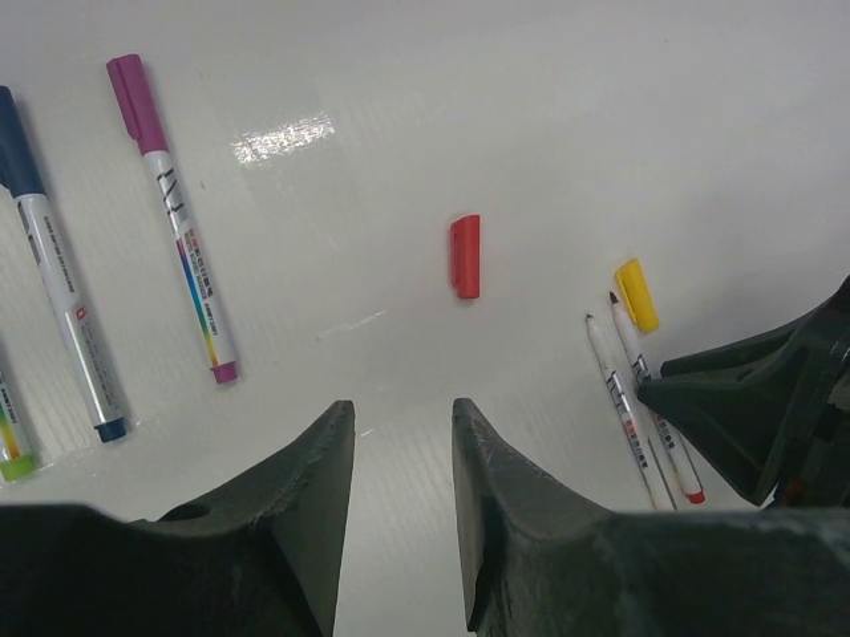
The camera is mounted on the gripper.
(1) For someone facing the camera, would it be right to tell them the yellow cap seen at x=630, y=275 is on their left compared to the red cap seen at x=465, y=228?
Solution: yes
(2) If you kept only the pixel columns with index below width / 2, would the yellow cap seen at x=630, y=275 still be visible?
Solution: no
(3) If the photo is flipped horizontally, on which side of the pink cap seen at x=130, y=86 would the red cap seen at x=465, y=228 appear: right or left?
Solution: left
